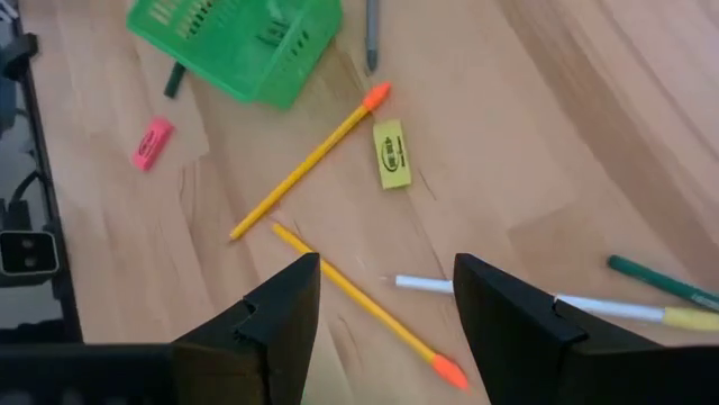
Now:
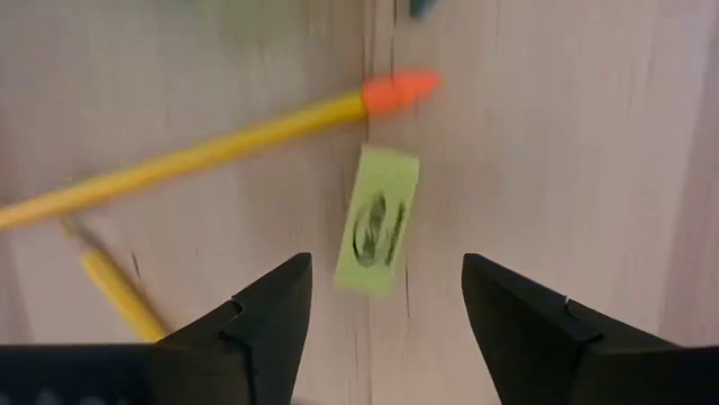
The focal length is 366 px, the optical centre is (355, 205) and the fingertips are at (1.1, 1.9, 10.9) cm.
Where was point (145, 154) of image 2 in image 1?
[289, 174]
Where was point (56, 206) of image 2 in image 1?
[260, 209]
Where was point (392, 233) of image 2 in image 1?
[399, 150]
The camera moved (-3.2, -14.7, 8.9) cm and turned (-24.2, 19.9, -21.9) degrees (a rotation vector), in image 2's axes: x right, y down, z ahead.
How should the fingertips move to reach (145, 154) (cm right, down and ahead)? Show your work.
Same point in image 1: (289, 174)
Lens distortion: small
Without the rotation = (289, 174) rotated by (24.2, -19.9, 21.9) degrees = (178, -75)
Parallax in y = -75 - 154 = -229 px
Pixels from centre = -75 - 205 = -280 px
Depth = (focal length * move down - pixels from centre * move ahead) / parallax = (366 * (-14.7) - (-280) * 8.9) / (-229) = (-5380.2 - (-2492)) / (-229) = -2888.2 / (-229) = 12.6 cm
Right of the camera = (x - centre x) * depth / focal length = (145 - 355) * 12.6 / 366 = -7.2 cm
Down from the camera = (y - centre y) * depth / focal length = (154 - 205) * 12.6 / 366 = -1.8 cm
Offset = (right, down, depth) - fingertips = (-7.2, -1.8, 12.6) - (1.1, 1.9, 10.9) = (-8.3, -3.7, 1.7) cm
Between the fingers? no
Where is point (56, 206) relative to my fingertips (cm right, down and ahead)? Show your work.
Same point in image 1: (260, 209)
Lens distortion: small
Without the rotation = (260, 209) rotated by (24.2, -19.9, 21.9) degrees = (125, -47)
Parallax in y = -47 - 206 = -253 px
Pixels from centre = -47 - 205 = -252 px
Depth = (focal length * move down - pixels from centre * move ahead) / parallax = (366 * (-14.7) - (-252) * 8.9) / (-253) = (-5380.2 - (-2242.8)) / (-253) = -3137.4 / (-253) = 12.4 cm
Right of the camera ≈ -10.3 cm
Down from the camera ≈ 0.0 cm
Offset = (right, down, depth) - fingertips = (-10.3, 0.0, 12.4) - (1.1, 1.9, 10.9) = (-11.4, -1.9, 1.5) cm
Between the fingers? no
